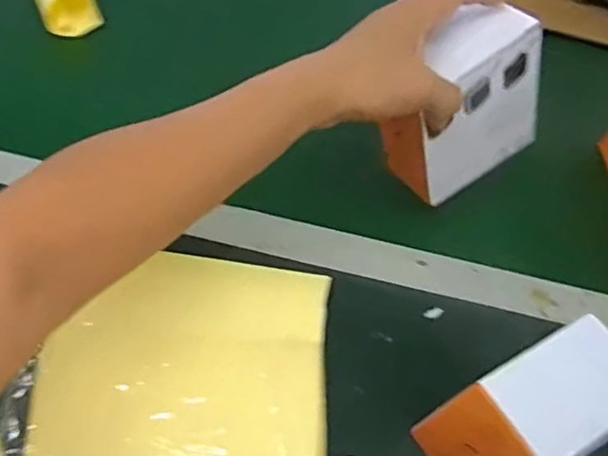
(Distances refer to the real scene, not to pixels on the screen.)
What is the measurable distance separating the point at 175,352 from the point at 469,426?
210 mm

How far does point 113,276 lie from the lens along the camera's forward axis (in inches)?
12.50

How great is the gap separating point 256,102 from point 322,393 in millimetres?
218

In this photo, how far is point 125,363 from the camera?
1.450 ft

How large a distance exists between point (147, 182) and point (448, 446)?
267mm

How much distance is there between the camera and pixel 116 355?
17.38 inches

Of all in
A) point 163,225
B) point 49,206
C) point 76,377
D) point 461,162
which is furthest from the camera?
point 461,162

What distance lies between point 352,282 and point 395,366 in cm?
7.5

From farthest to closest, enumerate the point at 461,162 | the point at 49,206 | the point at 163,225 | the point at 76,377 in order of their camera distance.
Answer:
the point at 461,162
the point at 76,377
the point at 163,225
the point at 49,206

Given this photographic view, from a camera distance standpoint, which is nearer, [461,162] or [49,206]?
[49,206]

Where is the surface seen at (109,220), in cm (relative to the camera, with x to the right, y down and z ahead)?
(-10.0, -0.3, 30.9)

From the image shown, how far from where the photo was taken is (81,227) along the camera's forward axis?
0.982 feet

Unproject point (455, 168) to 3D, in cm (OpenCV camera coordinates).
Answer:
(11.2, -4.3, 52.0)

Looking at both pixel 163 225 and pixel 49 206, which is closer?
pixel 49 206

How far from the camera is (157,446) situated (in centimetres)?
41.3

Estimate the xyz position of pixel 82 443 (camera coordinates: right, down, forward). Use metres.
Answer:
(-0.152, 0.147, 0.399)

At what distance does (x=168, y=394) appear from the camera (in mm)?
440

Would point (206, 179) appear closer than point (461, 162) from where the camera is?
Yes

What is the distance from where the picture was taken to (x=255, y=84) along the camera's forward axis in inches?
14.85

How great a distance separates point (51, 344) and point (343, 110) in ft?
0.842

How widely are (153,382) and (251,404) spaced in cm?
7.4

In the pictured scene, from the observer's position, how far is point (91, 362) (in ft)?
1.415

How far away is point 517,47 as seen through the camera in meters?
0.466
